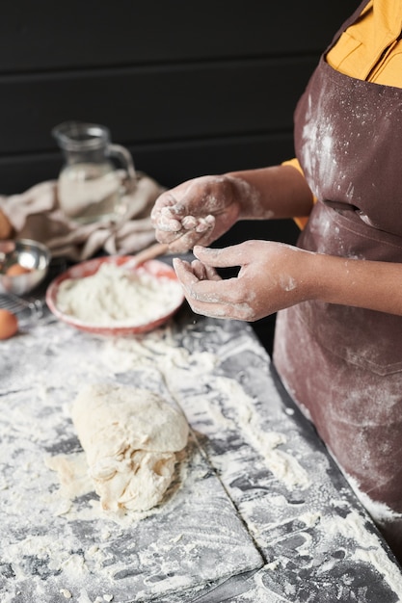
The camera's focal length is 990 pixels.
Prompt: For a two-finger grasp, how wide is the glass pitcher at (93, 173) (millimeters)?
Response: Looks like 147 millimeters.

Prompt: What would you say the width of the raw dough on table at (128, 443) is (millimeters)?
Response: Probably around 171 millimeters.

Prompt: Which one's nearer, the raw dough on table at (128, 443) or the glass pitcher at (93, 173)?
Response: Looks like the raw dough on table.

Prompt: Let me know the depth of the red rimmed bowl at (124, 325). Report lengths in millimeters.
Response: I'd estimate 1578 millimeters.

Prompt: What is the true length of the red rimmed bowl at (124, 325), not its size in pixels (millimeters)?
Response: My estimate is 229 millimeters.

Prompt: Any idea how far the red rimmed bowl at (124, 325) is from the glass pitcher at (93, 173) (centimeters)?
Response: Looks like 44.7 centimeters.

